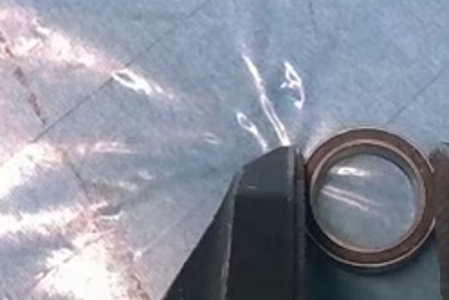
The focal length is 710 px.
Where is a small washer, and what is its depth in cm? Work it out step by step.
Location: (366, 141)
Opposite edges: (368, 128), (373, 271)
Size in the image = √((373 − 368)² + (271 − 128)²) = 143 px
Actual size ≈ 2.1 cm
Depth = focal length × actual size / size in the image = 710 × 2.1 / 143 = 10.4 cm
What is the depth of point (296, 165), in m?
0.099
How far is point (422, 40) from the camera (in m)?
0.119
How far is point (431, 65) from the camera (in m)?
0.117
